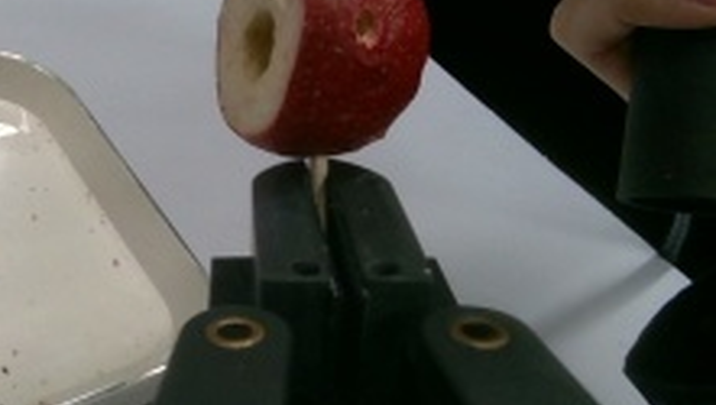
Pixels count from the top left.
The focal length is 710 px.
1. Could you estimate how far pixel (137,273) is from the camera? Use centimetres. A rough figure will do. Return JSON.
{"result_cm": 24}
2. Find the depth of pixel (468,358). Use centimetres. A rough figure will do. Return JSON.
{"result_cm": 7}
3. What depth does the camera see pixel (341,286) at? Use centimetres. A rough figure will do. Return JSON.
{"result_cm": 9}
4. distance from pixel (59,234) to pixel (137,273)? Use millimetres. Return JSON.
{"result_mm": 30}
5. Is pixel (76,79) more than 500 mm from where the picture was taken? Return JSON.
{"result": false}
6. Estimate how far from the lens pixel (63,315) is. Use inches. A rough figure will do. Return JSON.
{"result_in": 8}
